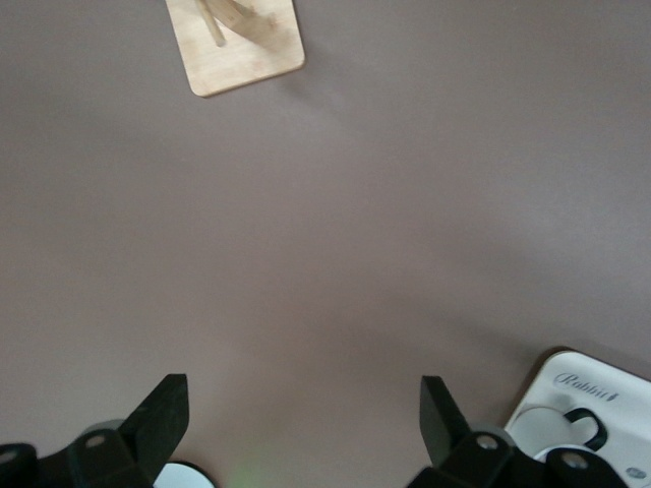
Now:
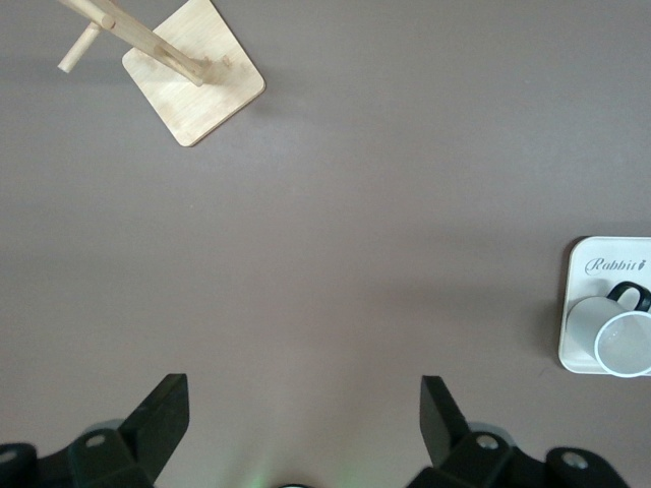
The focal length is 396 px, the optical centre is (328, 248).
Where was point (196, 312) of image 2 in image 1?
[151, 268]
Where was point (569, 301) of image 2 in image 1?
[525, 403]
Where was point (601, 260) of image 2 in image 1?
[574, 377]
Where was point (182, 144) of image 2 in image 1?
[194, 92]
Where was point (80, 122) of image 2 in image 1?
[95, 24]
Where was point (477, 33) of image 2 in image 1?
[551, 96]
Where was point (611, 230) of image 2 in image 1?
[598, 352]
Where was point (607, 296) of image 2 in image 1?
[564, 414]
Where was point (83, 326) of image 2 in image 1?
[33, 237]
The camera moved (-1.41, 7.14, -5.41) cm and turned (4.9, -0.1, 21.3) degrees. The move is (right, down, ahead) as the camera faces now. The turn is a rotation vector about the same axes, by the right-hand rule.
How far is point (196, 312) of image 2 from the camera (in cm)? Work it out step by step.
Match in image 1: (151, 268)
Lens distortion: small
Without the rotation = (151, 268) rotated by (-4.9, 0.1, -21.3) degrees = (175, 365)
Disparity in y = 365 - 312 = 53 px
Pixels from centre = 365 - 248 = 117 px
Depth = (focal length * move down - pixels from centre * move ahead) / disparity = (396 * 7.14 - 117 * (-5.41)) / 53 = (2827.44 - (-632.97)) / 53 = 3460.41 / 53 = 65.3 cm
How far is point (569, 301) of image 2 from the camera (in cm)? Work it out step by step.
Match in image 1: (525, 403)
Lens distortion: small
Without the rotation = (525, 403) rotated by (-4.9, 0.1, -21.3) degrees = (582, 356)
Disparity in y = 356 - 301 = 55 px
Pixels from centre = 356 - 248 = 108 px
Depth = (focal length * move down - pixels from centre * move ahead) / disparity = (396 * 7.14 - 108 * (-5.41)) / 55 = (2827.44 - (-584.28)) / 55 = 3411.72 / 55 = 62.0 cm
